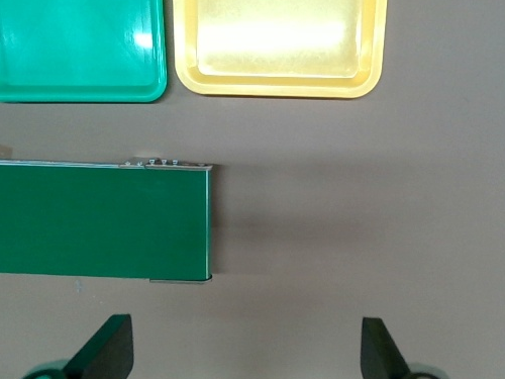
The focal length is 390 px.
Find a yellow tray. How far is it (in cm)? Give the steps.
Pixel: (279, 16)
Opposite edges: (175, 19), (384, 19)
Size in the image = 384 - 175 = 209 px
True size: about 26.5 cm
Distance = focal length * true size / size in the image = 390 * 26.5 / 209 = 49.4 cm
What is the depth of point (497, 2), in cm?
50.5
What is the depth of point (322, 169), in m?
0.556
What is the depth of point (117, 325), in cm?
13.7
